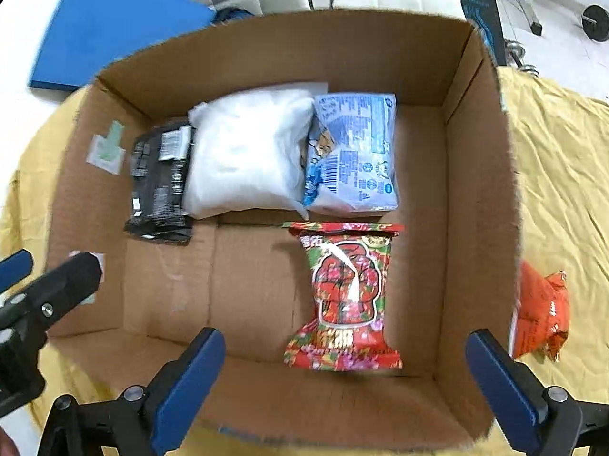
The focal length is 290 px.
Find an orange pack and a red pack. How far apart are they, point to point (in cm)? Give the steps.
Orange pack: at (540, 310), depth: about 20.4 cm
Red pack: at (347, 295), depth: about 22.1 cm
Difference in the image plane: about 16.5 cm
Depth difference = 22.1 - 20.4 = 1.7 cm
Distance = sqrt(difference in the image plane^2 + depth difference^2) = sqrt(16.5^2 + 1.7^2) = 16.6 cm
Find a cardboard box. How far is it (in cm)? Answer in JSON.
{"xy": [480, 172], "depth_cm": 17.8}
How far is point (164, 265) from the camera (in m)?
0.257
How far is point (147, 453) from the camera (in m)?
0.043
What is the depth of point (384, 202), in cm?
22.5
